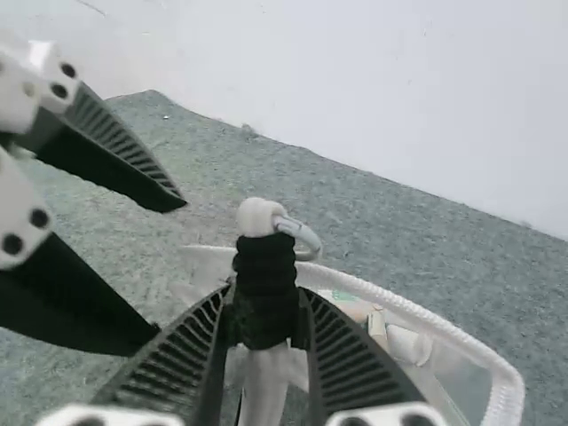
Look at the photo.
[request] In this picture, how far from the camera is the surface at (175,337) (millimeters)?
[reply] 100
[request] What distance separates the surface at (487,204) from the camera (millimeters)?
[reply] 459
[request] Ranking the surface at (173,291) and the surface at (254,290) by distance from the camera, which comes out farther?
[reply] surface at (173,291)
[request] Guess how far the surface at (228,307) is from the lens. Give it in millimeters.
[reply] 121
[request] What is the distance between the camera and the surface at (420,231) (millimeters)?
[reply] 428
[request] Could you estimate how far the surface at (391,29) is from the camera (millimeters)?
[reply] 441
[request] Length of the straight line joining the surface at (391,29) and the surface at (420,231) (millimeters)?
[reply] 223
